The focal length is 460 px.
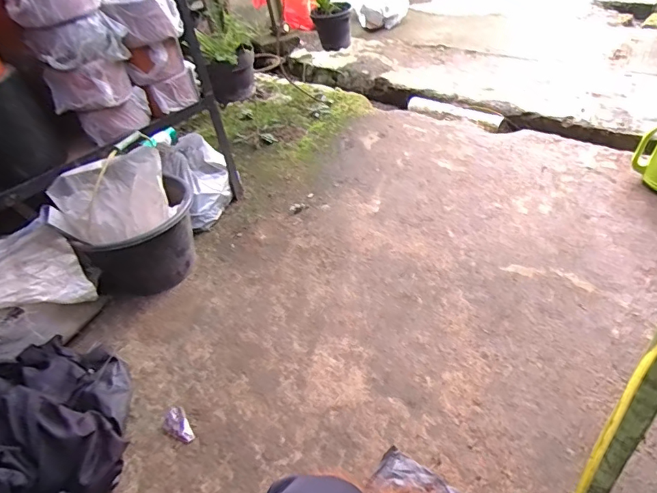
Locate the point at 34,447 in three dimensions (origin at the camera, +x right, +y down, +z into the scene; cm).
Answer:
(-46.1, 31.6, 76.5)

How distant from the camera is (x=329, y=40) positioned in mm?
1767

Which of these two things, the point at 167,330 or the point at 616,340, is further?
the point at 167,330

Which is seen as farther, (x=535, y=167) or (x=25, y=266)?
(x=535, y=167)

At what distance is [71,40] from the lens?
922mm

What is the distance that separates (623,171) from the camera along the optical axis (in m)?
1.293

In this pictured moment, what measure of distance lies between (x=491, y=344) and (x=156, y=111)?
0.938m

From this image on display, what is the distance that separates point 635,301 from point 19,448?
118.3 centimetres

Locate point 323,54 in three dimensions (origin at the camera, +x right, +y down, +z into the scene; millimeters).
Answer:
(-19, -986, 2352)

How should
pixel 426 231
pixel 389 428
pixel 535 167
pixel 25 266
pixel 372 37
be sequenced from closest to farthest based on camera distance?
pixel 389 428, pixel 25 266, pixel 426 231, pixel 535 167, pixel 372 37

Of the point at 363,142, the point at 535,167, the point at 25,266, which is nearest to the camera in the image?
the point at 25,266

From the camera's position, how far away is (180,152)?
1340 mm

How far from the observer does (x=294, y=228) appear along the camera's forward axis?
1.273 m

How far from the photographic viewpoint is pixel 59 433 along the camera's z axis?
0.784 meters

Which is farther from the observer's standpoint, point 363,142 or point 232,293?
point 363,142

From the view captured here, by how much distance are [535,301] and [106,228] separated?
3.117 feet

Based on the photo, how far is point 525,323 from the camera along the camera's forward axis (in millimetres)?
942

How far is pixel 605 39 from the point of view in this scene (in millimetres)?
2008

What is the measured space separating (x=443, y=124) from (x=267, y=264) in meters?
0.897

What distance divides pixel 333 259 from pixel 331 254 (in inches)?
0.76

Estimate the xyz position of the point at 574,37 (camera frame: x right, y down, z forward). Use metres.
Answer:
(1.176, -0.999, 2.080)

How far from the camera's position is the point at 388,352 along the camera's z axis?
36.55 inches

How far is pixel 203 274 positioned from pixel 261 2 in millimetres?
1942
